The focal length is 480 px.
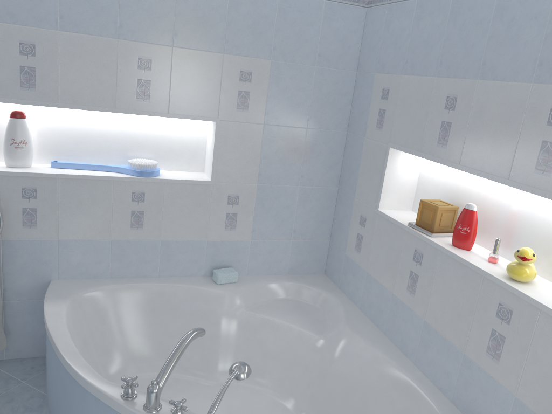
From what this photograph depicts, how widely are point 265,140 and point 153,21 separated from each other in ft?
2.66

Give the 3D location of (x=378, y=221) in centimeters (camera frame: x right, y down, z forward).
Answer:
(52, 7, 240)

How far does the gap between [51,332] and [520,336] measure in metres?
1.80

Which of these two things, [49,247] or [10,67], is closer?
[10,67]

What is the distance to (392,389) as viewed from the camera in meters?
2.05

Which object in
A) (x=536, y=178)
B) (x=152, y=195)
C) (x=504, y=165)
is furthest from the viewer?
(x=152, y=195)

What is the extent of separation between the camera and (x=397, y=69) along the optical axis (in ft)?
7.50

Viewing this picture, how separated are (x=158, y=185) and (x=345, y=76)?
3.88 feet

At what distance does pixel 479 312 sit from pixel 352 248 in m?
0.97

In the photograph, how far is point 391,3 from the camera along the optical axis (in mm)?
2350

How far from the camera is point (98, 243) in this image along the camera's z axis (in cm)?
248

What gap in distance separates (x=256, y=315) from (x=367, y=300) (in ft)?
1.95

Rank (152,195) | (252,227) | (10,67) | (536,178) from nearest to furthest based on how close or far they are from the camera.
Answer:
(536,178), (10,67), (152,195), (252,227)

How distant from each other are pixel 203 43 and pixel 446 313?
167 centimetres

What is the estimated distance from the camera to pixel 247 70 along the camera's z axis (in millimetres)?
2465

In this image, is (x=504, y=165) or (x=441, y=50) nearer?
(x=504, y=165)

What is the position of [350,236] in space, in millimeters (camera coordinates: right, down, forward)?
(418, 167, 2673)

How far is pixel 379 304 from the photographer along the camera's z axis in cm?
237

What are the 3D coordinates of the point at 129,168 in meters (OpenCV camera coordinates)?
(-0.76, -0.20, 2.48)

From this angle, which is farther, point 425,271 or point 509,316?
point 425,271

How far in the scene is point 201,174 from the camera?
2.68 meters

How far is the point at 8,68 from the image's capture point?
83.9 inches

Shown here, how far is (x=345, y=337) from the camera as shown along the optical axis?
2.31 m
